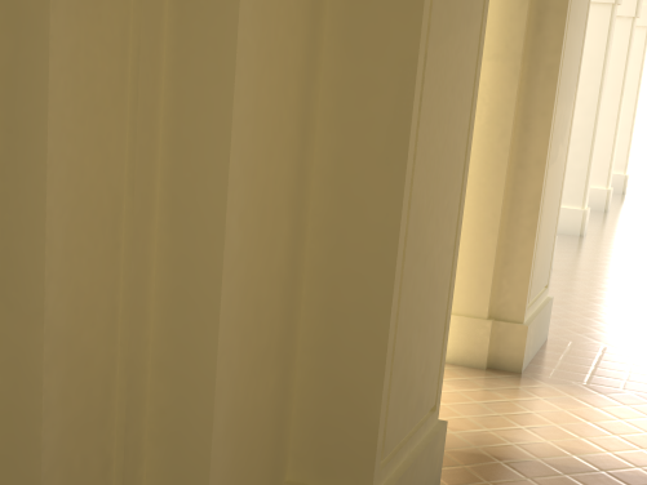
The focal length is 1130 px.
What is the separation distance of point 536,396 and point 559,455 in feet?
4.62

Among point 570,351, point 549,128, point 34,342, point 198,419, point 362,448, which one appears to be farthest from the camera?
point 570,351

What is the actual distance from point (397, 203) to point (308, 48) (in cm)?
81

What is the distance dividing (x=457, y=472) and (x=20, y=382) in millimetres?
3847

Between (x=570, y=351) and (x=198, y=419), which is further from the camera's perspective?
(x=570, y=351)

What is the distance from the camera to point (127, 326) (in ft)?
14.7

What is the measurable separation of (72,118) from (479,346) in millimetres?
6323

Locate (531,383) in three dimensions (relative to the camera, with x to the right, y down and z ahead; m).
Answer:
(1.74, 1.19, 9.45)

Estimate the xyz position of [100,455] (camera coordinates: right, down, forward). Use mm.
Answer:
(-898, 857, 4459)

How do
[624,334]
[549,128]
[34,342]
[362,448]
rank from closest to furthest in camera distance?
1. [34,342]
2. [362,448]
3. [549,128]
4. [624,334]

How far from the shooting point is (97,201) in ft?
13.8

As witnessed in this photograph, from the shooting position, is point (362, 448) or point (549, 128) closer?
point (362, 448)

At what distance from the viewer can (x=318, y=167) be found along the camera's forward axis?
213 inches

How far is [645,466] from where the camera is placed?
7633 mm

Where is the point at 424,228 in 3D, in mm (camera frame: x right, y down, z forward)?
(507, -62, 5770)

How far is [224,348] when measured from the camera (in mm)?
4660

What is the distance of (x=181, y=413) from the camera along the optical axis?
4693 mm

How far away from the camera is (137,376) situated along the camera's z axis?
15.1 feet

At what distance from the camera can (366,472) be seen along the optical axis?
18.1 ft

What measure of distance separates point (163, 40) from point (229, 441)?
1.69m

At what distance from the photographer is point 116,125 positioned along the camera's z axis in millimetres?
4288

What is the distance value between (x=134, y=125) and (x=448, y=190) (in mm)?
2296

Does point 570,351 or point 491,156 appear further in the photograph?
point 570,351
